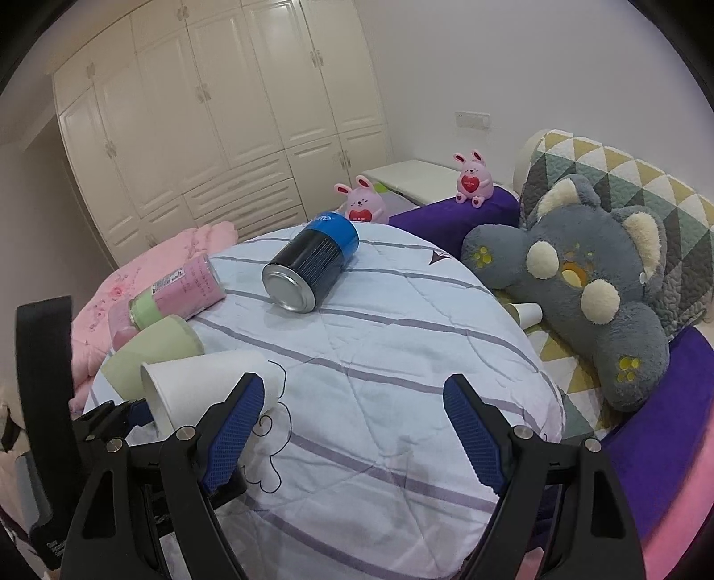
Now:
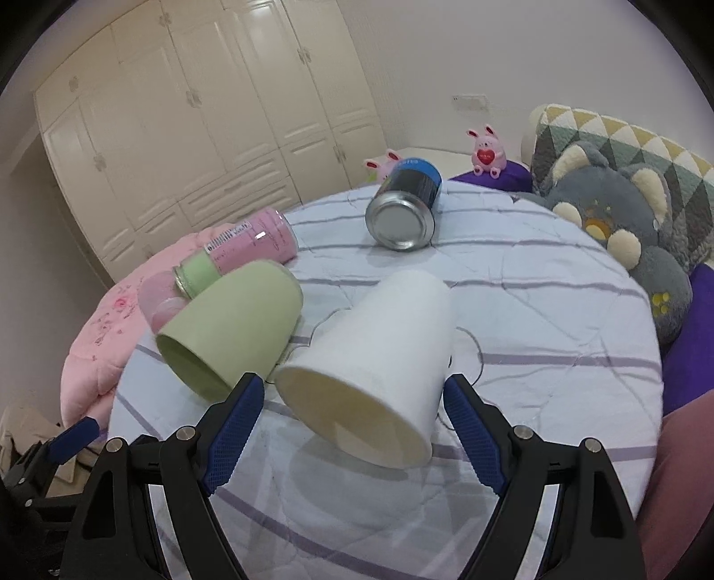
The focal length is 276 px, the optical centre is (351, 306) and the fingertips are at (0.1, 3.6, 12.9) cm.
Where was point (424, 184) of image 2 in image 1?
[319, 249]
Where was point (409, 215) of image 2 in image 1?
[290, 287]
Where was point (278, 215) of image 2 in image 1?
[206, 262]
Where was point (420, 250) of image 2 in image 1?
[307, 314]
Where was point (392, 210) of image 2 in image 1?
[276, 280]
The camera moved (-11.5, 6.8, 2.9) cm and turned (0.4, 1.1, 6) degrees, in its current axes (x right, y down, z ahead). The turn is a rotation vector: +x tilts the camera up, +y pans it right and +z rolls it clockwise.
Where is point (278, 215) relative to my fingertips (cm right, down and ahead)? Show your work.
In image 1: (206, 262)
Lens distortion: too large to triangulate
Depth by eye ≈ 27.5 cm
Right of the camera ≈ -7.8 cm
Down from the camera ≈ -9.6 cm
Offset = (right, down, depth) − fingertips = (-7.8, -9.6, 27.5) − (0.1, 3.6, 12.9) = (-7.9, -13.2, 14.6) cm
Would the fingertips close on that exact spot? no
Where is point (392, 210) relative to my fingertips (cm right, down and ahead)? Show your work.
In image 1: (276, 280)
Lens distortion: small
With the camera's turn undone = (276, 280) rotated by (-0.4, -1.1, -6) degrees = (268, 290)
Shift in x = 268 − 392 = -124 px
Pixels from centre = 268 − 351 = -83 px
Depth = (focal length × move right − pixels from centre × move ahead) / shift = (276 × (-11.5) − (-83) × 2.9) / (-124) = (-3174 − (-240.7)) / (-124) = -2933.3 / (-124) = 23.7 cm
Right of the camera ≈ 3.7 cm
Down from the camera ≈ -8.6 cm
Offset = (right, down, depth) − fingertips = (3.7, -8.6, 23.7) − (0.1, 3.6, 12.9) = (3.6, -12.2, 10.8) cm
Would the fingertips close on that exact spot? no
